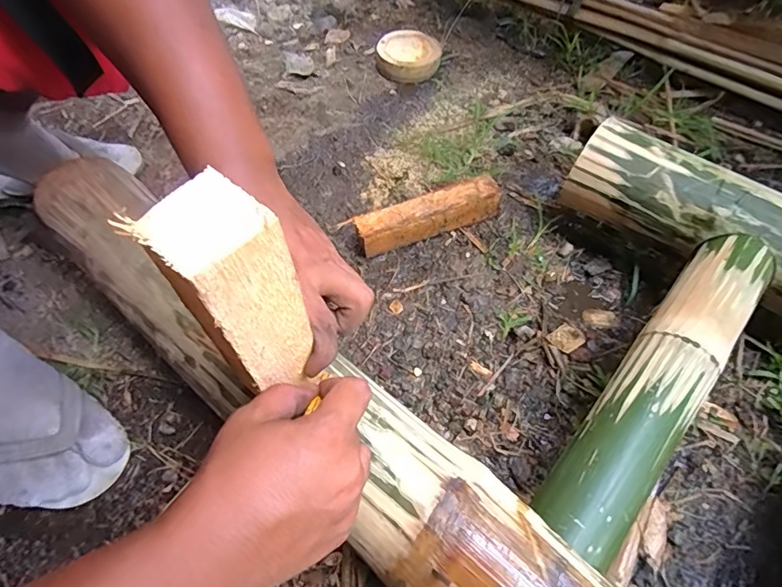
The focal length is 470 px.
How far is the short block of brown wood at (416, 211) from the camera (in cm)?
59.1
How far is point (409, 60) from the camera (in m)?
0.781
